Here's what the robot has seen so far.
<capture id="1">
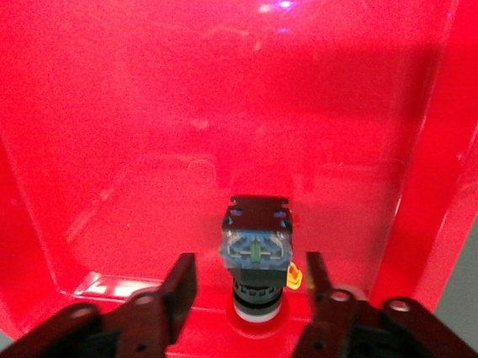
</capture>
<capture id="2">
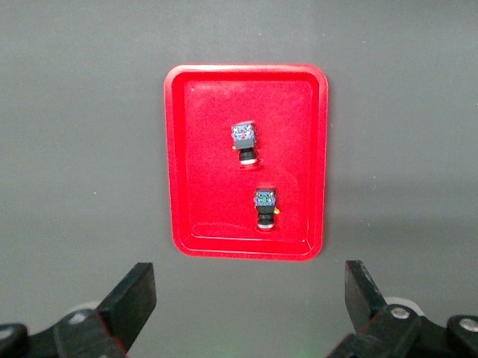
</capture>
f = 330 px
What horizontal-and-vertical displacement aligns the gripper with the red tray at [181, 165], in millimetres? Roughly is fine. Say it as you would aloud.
Left one hundred forty-seven millimetres, then up sixteen millimetres.
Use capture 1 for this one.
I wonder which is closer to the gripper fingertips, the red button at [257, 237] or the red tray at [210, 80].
The red button.
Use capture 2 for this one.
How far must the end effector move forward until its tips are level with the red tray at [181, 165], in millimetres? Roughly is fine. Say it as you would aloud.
Four hundred four millimetres.
